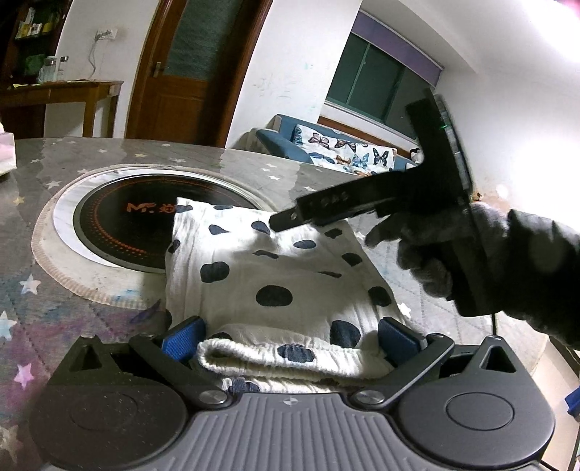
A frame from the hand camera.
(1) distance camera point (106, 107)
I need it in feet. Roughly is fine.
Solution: 5
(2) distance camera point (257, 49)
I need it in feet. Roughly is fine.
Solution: 5
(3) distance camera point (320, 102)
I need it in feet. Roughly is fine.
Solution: 7
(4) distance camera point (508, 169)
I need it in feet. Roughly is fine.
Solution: 7
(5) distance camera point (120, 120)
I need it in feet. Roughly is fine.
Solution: 5
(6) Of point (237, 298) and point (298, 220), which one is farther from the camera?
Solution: point (298, 220)
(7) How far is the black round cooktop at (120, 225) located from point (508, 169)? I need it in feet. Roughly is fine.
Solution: 11
